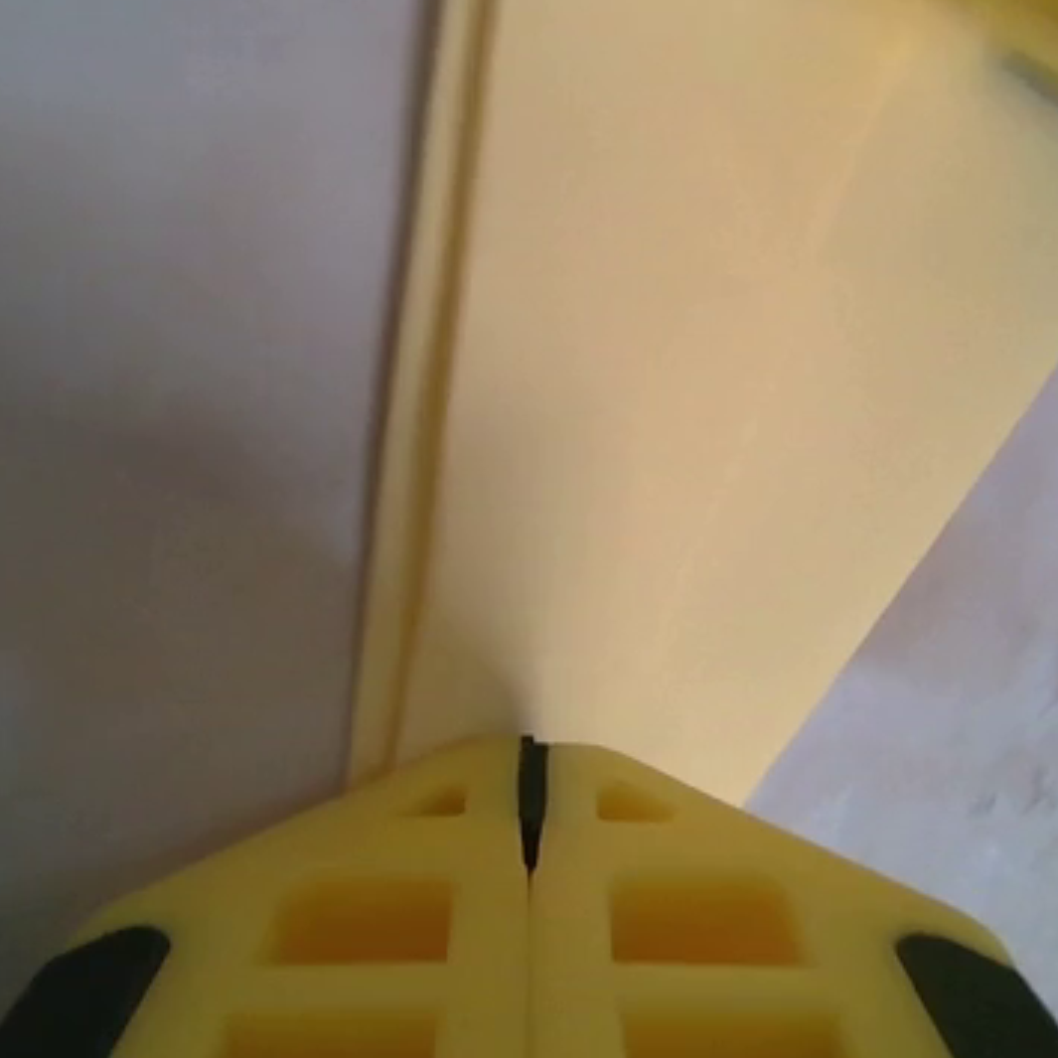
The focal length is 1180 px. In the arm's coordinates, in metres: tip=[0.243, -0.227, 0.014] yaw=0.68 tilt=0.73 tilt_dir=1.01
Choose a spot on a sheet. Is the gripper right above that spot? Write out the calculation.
Sheet: pixel (722, 400)
Where the gripper would land: (508, 790)
Error right in the picture: about 0.022 m
Error up in the picture: about 0.030 m
Picture right, in the arm's axes = (cos(yaw), sin(yaw)) = (cos(0.68), sin(0.68)) = (0.778, 0.629)
Picture up, in the arm's axes = (-sin(yaw), cos(yaw)) = (-0.629, 0.778)
Move = error right * picture right + error up * picture up = 0.022 * (0.778, 0.629) + 0.030 * (-0.629, 0.778) = (-0.002, 0.037) m
Goal = tip + move = (0.243, -0.227) + (-0.002, 0.037) = (0.241, -0.190) m
Length of the move = sqrt((-0.002)^2 + 0.037^2) = 0.037 m
Lined up (within 0.02 m)? 0.037 >= 0.02, so no
